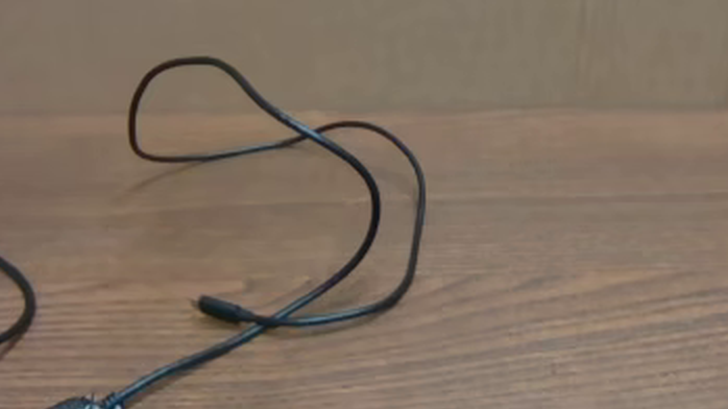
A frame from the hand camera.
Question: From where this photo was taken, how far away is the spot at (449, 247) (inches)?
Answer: 16.9in

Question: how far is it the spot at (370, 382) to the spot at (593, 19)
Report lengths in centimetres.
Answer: 39.7cm

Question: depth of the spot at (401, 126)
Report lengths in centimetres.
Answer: 59.2cm

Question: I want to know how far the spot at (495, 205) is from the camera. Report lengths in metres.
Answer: 0.469m

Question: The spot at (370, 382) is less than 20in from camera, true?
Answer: Yes

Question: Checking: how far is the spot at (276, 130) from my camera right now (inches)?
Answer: 23.3in

